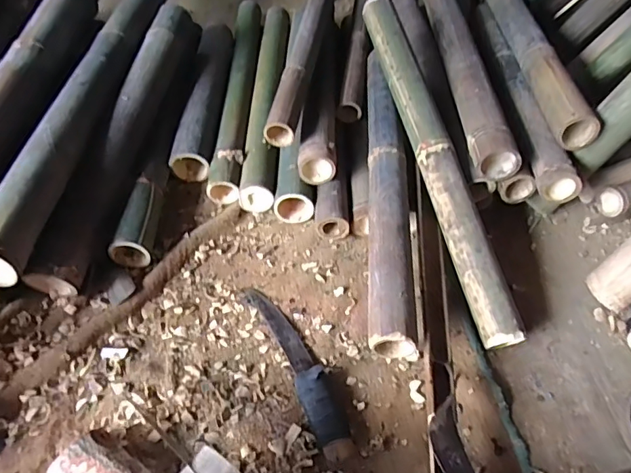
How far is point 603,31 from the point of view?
101.7cm

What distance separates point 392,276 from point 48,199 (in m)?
0.49

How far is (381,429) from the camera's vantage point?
0.62 m

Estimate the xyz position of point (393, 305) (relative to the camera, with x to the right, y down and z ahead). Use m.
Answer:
(0.099, 0.089, 0.608)

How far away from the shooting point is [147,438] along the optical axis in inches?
23.59

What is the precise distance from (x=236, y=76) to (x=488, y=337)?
0.72m

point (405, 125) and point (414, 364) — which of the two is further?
point (405, 125)

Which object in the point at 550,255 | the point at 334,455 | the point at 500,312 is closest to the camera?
the point at 334,455

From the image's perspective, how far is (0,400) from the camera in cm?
62.2

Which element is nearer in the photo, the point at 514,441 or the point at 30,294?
the point at 514,441

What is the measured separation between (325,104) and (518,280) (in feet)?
1.49

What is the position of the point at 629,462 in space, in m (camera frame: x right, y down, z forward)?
(0.402, 0.289, 0.597)

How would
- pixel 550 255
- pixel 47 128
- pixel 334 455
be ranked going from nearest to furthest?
pixel 334 455 < pixel 47 128 < pixel 550 255

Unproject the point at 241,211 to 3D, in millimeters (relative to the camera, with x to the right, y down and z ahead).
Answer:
(-129, -44, 846)

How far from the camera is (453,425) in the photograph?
56.3cm

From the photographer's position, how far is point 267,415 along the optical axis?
0.63 m

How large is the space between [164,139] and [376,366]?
0.54m

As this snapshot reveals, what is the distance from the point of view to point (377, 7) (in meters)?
0.88

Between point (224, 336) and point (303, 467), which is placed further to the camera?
point (224, 336)

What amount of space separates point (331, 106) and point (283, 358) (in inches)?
18.28

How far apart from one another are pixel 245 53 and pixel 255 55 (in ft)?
0.07

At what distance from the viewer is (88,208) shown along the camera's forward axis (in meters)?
0.73

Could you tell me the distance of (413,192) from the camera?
771 millimetres
